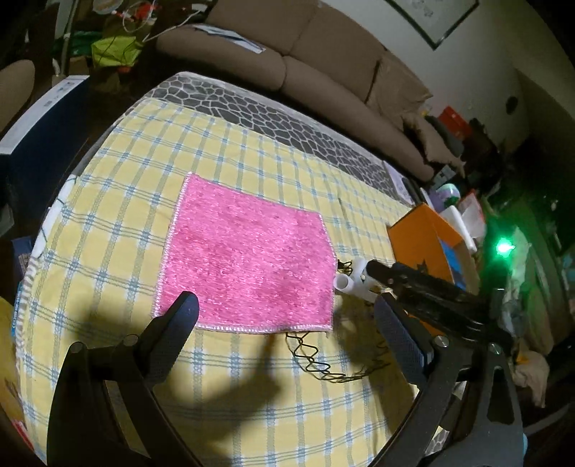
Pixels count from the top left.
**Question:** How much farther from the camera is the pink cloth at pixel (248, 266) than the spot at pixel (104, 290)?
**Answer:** 7.4 centimeters

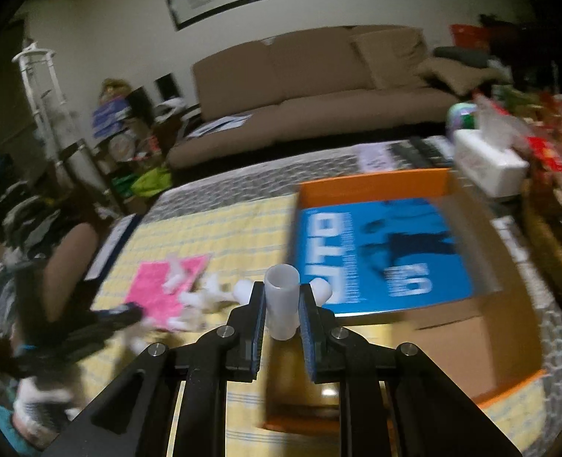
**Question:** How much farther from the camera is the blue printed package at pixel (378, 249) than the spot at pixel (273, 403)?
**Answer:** 10.5 centimeters

